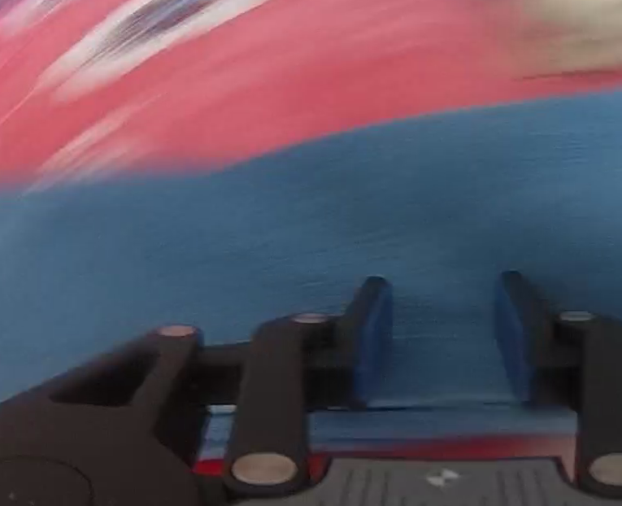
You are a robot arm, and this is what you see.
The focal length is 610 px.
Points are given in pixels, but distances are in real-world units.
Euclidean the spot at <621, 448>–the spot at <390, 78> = 25 cm
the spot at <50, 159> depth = 34 cm
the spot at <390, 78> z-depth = 28 cm
